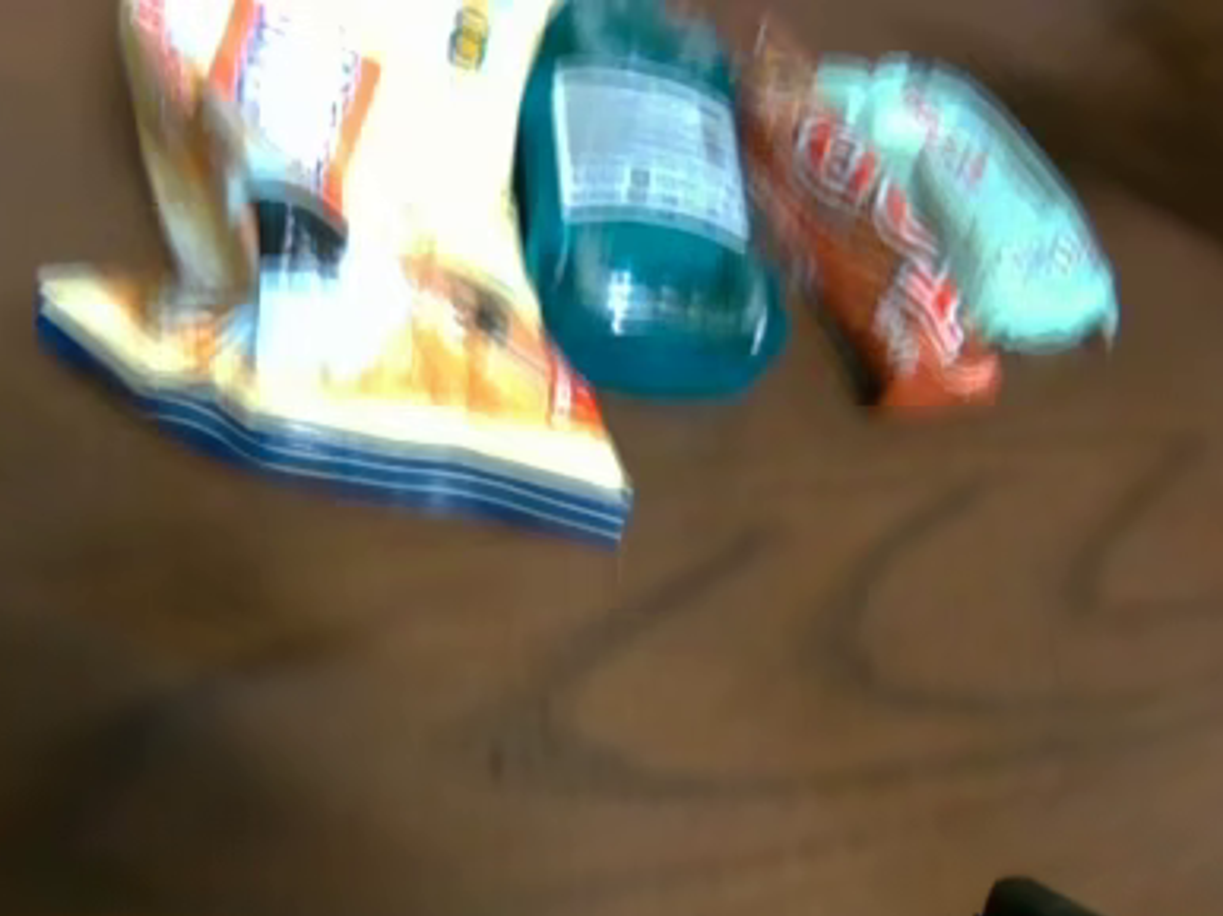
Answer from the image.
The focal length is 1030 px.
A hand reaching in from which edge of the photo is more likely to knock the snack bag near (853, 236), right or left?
right
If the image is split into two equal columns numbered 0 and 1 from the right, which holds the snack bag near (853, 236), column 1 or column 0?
column 0
